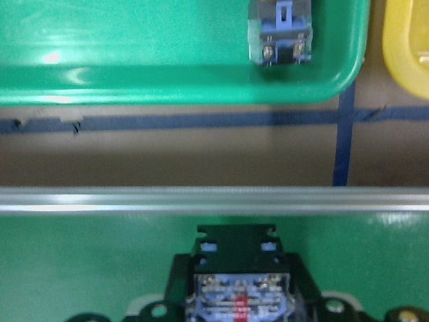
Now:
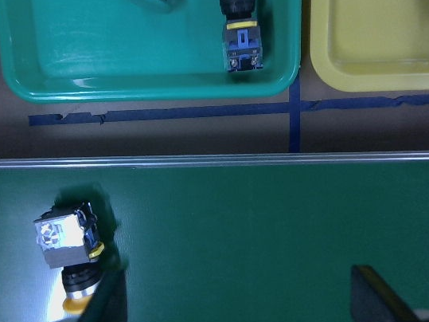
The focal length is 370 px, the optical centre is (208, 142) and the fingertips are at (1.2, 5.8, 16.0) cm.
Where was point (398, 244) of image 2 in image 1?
out of view
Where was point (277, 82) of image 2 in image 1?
[329, 82]
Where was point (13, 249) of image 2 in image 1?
out of view
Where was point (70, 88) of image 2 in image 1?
[29, 84]
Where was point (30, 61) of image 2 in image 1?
out of view
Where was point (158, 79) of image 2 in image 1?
[155, 72]
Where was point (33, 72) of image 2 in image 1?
out of view
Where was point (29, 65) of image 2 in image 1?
out of view
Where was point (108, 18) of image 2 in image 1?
out of view
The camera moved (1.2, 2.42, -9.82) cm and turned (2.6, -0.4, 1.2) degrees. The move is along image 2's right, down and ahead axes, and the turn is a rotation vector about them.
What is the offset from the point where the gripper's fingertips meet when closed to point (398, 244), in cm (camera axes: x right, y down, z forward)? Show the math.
Match in image 1: out of view, so can't triangulate
Depth ≈ 29.3 cm
Right of the camera = (x − centre x) × depth / focal length = (398 − 208) × 29.3 / 370 = 15.0 cm
Down from the camera = (y − centre y) × depth / focal length = (244 − 142) × 29.3 / 370 = 8.1 cm
From the fingertips = (right, down, depth) − fingertips = (15.0, 8.1, 29.3) − (1.2, 5.8, 16.0) = (13.8, 2.3, 13.3) cm
Is that point where the fingertips would close? no
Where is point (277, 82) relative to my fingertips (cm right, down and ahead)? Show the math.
Match in image 1: (329, 82)
Lens distortion: small
Corrected for the turn = (329, 82) rotated by (-2.6, 0.4, -1.2) degrees = (330, 96)
Shift in x = 330 − 277 = 53 px
Pixels from centre = 330 − 208 = 122 px
Depth = (focal length × move right − pixels from centre × move ahead) / shift = (370 × 1.2 − 122 × (-9.82)) / 53 = (444 − (-1198.04)) / 53 = 1642.04 / 53 = 31.0 cm
Right of the camera = (x − centre x) × depth / focal length = (277 − 208) × 31.0 / 370 = 5.8 cm
Down from the camera = (y − centre y) × depth / focal length = (82 − 142) × 31.0 / 370 = -5.0 cm
From the fingertips = (right, down, depth) − fingertips = (5.8, -5.0, 31.0) − (1.2, 5.8, 16.0) = (4.6, -10.8, 15.0) cm
Is that point where the fingertips would close? no
